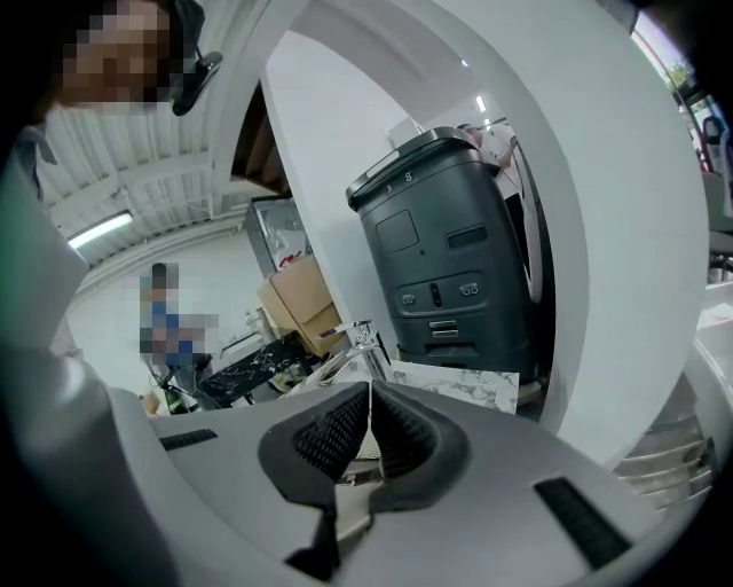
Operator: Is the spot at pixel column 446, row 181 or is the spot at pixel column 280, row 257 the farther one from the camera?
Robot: The spot at pixel column 280, row 257
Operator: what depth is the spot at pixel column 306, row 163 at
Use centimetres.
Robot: 76.0cm
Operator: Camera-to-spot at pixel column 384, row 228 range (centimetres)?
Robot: 63.0cm
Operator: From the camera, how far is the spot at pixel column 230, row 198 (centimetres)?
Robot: 215.7cm
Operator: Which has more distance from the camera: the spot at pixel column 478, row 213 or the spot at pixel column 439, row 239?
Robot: The spot at pixel column 439, row 239
